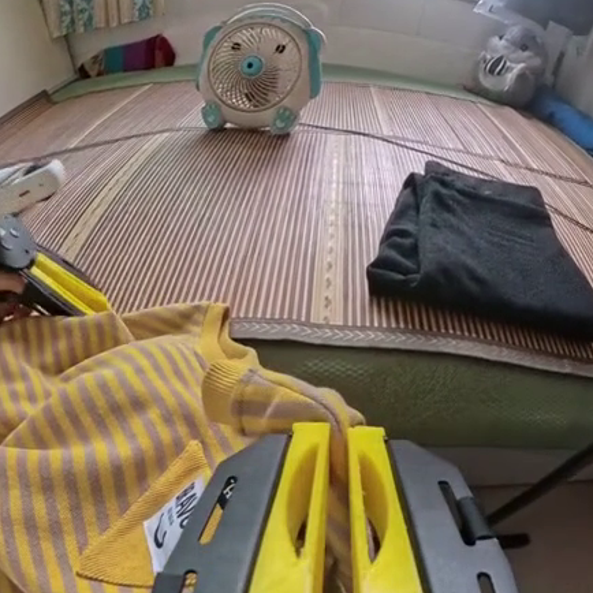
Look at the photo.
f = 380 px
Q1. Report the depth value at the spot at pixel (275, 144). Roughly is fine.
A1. 36 in.

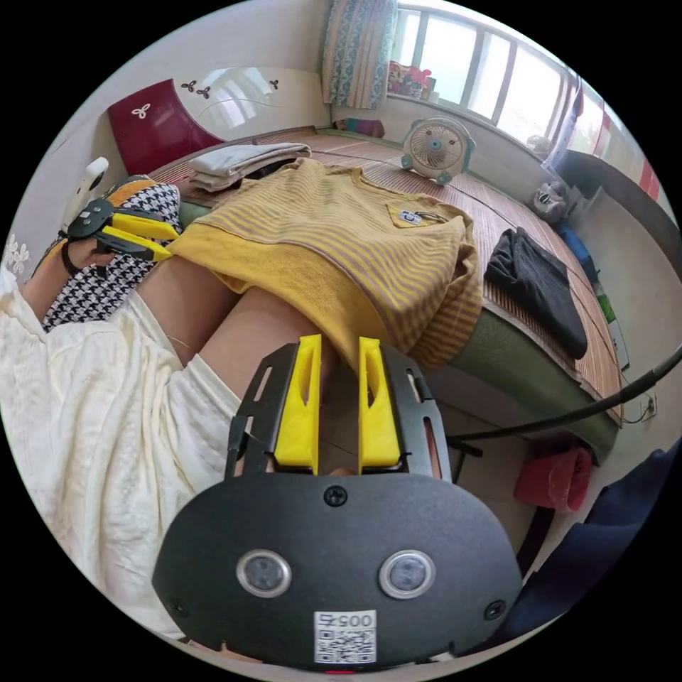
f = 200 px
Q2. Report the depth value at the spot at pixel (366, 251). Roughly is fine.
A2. 9 in.

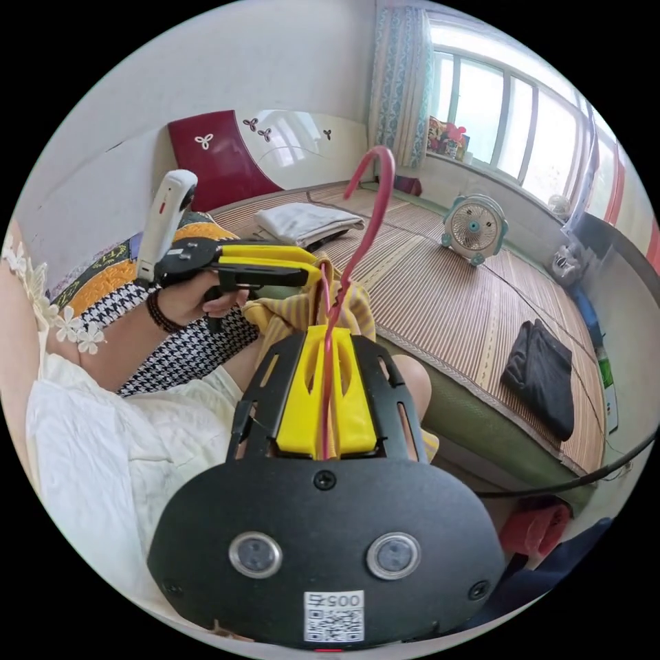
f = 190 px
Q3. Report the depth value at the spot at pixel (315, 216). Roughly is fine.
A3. 27 in.

